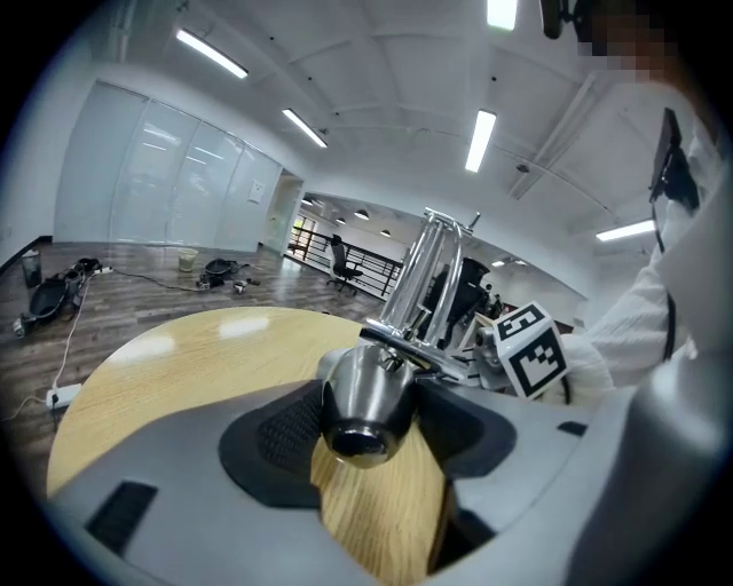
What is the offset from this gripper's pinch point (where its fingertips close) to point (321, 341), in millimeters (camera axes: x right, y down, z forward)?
(-102, 40, 213)

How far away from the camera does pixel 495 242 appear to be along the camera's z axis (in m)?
3.155

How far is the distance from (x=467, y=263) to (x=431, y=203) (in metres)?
3.027

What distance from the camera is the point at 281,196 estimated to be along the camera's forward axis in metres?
4.612

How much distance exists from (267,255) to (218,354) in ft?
16.181

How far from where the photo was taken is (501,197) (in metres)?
2.951

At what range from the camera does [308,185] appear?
4511 millimetres

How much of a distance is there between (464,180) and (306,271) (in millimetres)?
4291

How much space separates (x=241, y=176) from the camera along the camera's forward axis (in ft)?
9.347

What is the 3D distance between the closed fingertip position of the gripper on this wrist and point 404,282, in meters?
0.098

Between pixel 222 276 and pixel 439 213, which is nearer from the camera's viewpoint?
pixel 439 213

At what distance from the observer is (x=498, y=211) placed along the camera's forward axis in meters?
3.026

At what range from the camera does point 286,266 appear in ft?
13.005

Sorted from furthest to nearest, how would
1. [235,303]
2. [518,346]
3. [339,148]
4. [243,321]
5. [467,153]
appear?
[339,148]
[467,153]
[235,303]
[243,321]
[518,346]

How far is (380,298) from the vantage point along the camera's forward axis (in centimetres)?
413.7

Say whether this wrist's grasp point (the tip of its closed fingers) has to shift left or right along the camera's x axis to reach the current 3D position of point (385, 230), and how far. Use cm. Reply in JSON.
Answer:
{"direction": "right", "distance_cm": 48.7}

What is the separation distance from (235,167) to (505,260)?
841.3cm

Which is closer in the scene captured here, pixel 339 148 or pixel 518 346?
pixel 518 346

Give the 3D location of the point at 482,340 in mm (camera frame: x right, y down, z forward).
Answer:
(142, 58, 190)

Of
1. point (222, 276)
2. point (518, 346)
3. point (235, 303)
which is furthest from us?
point (222, 276)

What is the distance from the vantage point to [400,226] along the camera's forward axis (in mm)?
5018

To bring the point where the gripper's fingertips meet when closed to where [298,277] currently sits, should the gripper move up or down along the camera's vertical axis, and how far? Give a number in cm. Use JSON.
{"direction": "up", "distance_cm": 39.5}

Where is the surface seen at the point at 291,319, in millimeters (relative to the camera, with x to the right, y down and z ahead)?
(-171, 57, 356)

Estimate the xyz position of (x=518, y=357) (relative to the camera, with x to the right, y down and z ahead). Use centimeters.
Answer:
(13.6, 5.8, 12.4)

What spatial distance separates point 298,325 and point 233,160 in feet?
14.825

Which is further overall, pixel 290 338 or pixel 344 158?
pixel 344 158

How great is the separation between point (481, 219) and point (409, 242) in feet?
7.193
